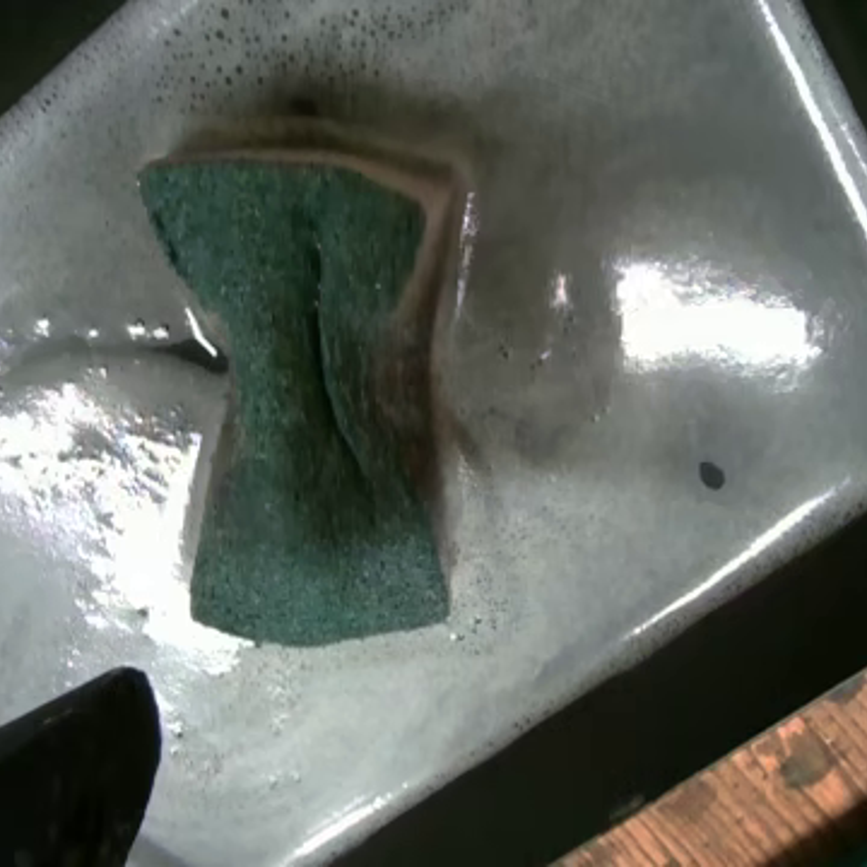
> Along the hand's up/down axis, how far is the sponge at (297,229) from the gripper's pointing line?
Up: 4.7 cm.
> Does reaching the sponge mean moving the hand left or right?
Left.
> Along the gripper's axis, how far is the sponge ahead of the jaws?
About 5.6 cm.
